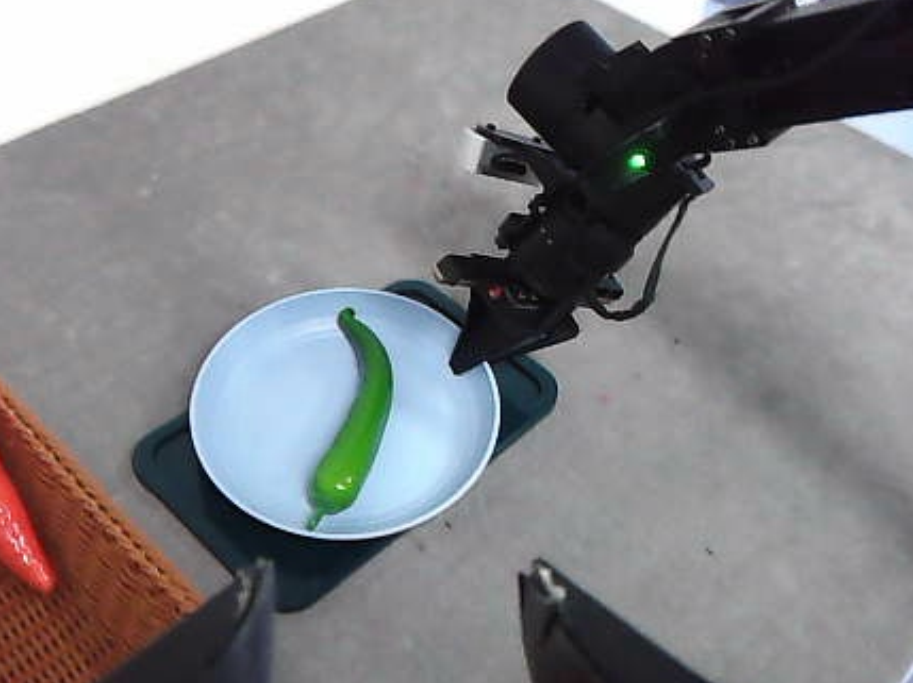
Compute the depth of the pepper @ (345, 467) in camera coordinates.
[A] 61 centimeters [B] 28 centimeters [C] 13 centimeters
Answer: [A] 61 centimeters
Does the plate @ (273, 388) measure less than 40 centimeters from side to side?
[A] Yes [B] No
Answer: [A] Yes
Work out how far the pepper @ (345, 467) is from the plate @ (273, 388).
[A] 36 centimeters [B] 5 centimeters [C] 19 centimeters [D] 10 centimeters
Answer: [D] 10 centimeters
